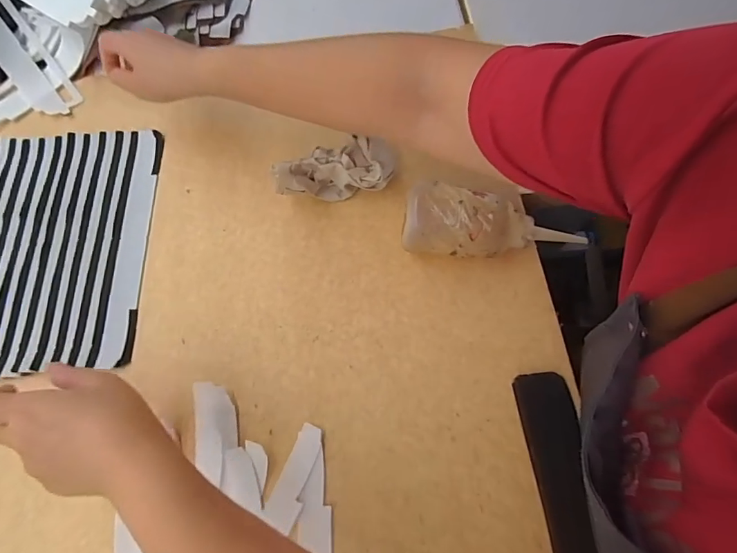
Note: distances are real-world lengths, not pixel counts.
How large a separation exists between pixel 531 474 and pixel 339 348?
0.189 meters

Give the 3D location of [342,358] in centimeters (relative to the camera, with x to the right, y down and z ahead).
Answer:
(-2.3, 7.4, 38.6)

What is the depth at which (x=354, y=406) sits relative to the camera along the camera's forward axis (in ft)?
1.217

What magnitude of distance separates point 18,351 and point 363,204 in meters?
0.346

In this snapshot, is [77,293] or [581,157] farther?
[77,293]

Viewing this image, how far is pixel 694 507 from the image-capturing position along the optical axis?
0.210 m

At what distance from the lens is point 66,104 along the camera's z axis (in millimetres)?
487

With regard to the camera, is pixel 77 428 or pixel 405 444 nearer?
pixel 77 428

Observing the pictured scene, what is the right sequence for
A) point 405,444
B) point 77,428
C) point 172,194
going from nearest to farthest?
point 77,428 → point 405,444 → point 172,194

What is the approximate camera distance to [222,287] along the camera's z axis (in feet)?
1.367

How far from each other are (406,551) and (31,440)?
10.58 inches

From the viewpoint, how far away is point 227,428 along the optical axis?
35.9 cm

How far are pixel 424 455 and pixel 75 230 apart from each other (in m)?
0.407

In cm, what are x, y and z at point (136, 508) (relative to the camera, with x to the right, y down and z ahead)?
(-13.0, 13.0, 24.0)

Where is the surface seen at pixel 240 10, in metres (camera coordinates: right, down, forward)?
(-0.161, -0.336, 0.541)

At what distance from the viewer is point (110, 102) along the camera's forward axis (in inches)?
19.11

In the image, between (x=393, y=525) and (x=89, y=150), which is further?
(x=89, y=150)

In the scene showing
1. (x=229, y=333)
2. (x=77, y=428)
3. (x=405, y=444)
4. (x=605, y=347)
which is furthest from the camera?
(x=229, y=333)

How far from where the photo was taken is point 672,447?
254 millimetres

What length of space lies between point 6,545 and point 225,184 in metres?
0.356

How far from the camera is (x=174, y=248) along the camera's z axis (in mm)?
429

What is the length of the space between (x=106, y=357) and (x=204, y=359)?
8.9 centimetres

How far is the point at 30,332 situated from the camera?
0.396 meters
